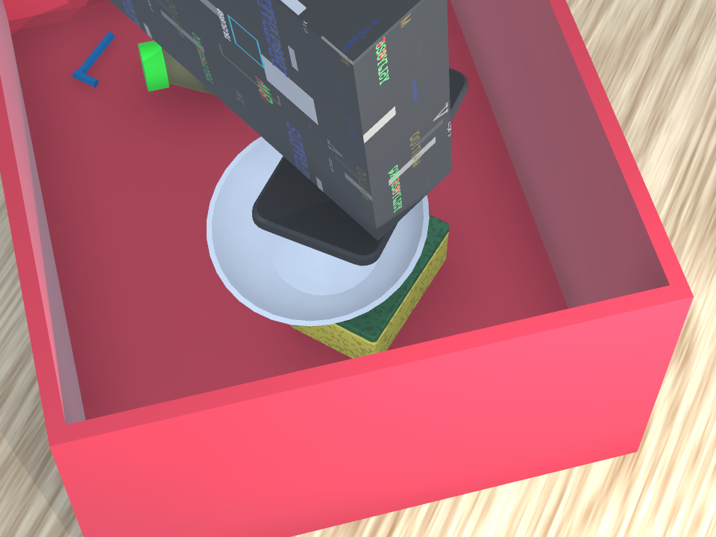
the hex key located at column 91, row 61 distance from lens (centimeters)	101.6
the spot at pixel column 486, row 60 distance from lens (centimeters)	99.0
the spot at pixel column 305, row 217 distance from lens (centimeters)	83.1
